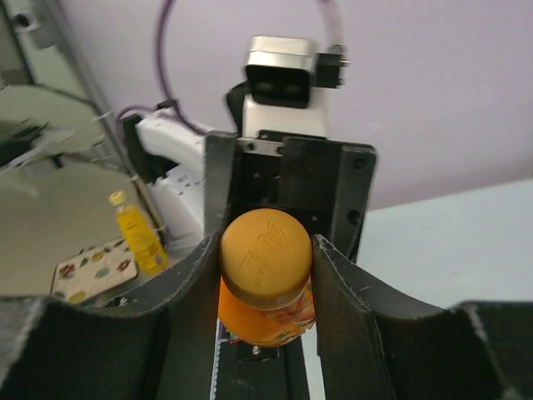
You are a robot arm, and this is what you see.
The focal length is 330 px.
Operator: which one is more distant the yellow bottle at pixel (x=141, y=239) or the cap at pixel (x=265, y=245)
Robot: yellow bottle
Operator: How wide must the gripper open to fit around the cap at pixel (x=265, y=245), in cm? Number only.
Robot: 3.6
